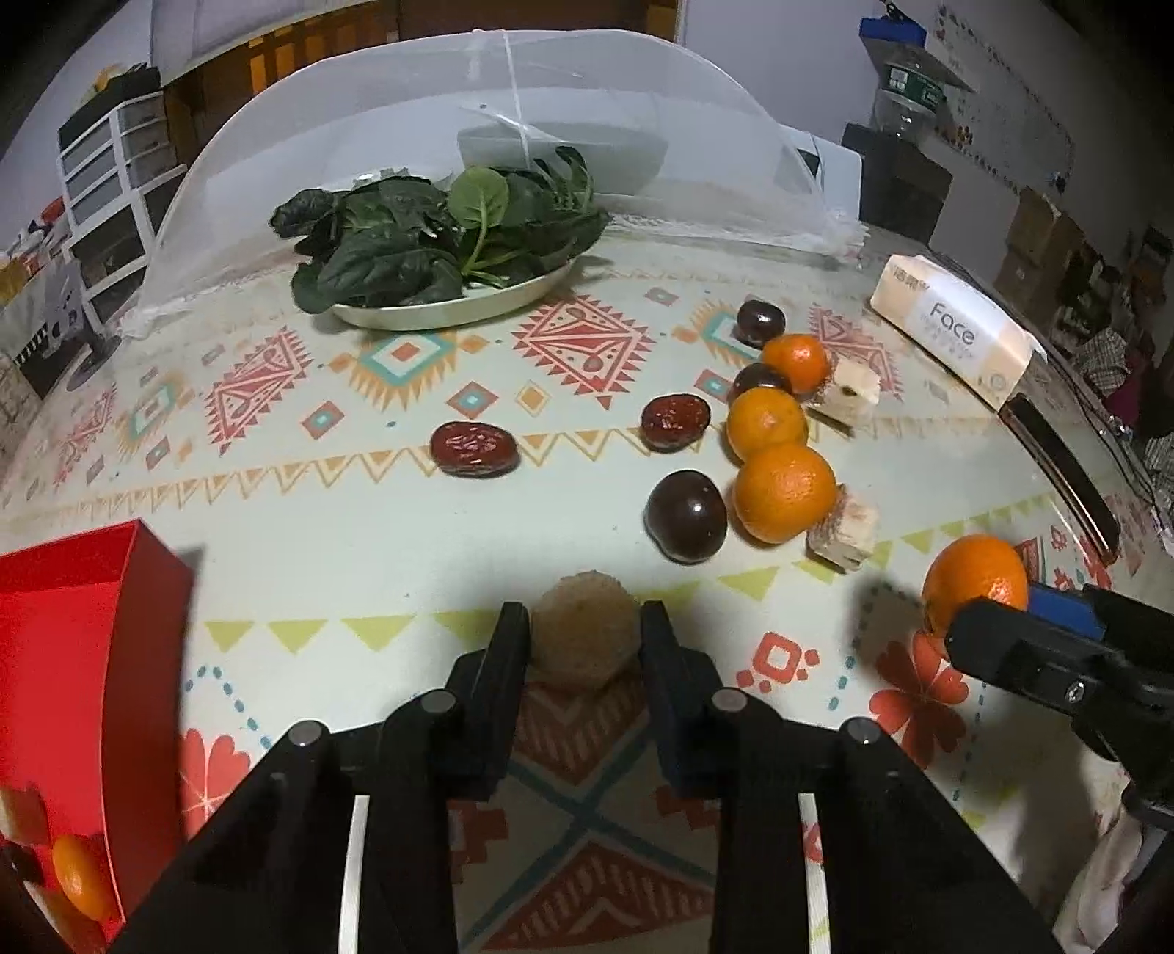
The width across the dark fruit at (x=687, y=521) works out to 2.5 centimetres.
From the viewpoint of this photo, the beige chunk at (x=585, y=624) is 11.1 centimetres away.
distance from the beige chunk at (x=585, y=624) to the dark fruit at (x=687, y=521) is roughly 4.4 centimetres
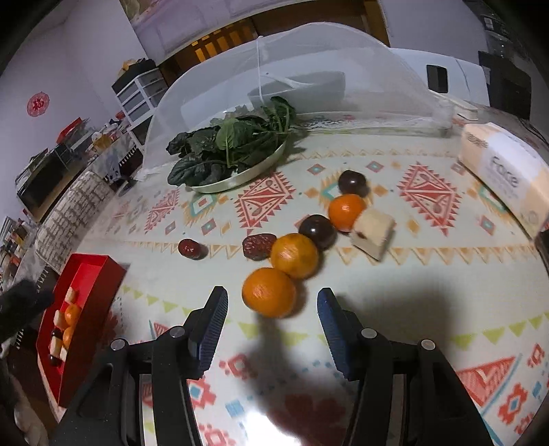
The width across the orange at (x=269, y=291) works out to 3.4 centimetres.
From the viewpoint of this photo, the orange at (x=269, y=291) is 12.1 centimetres away.
distance from the orange at (x=269, y=291) to the red tray at (x=96, y=279) is roughly 23.0 centimetres
